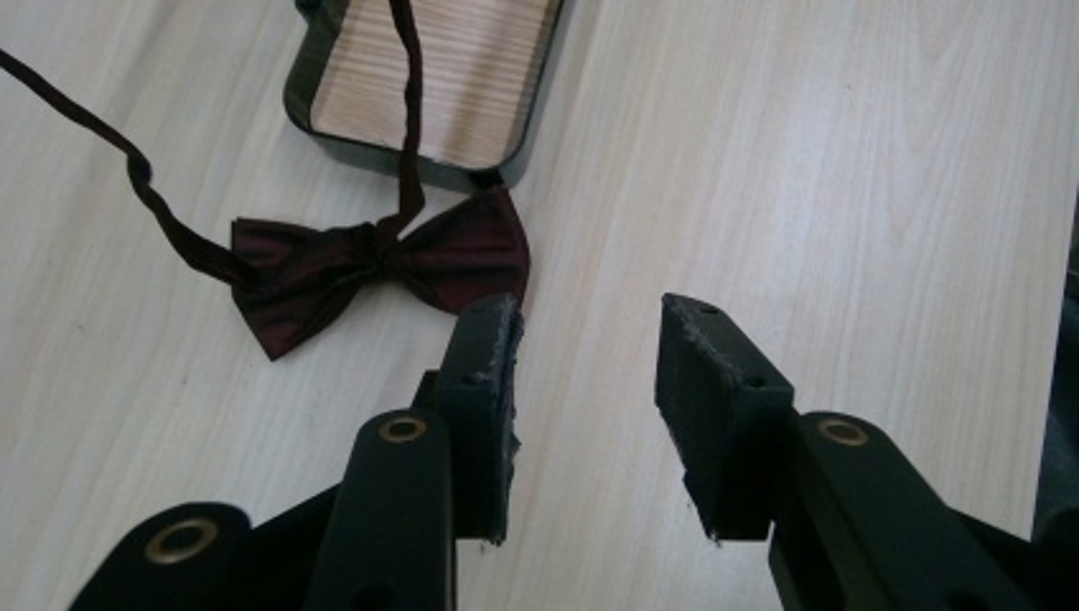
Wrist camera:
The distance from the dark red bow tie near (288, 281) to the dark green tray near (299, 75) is 8.9 centimeters.
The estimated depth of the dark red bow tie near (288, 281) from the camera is 19.6 centimeters.
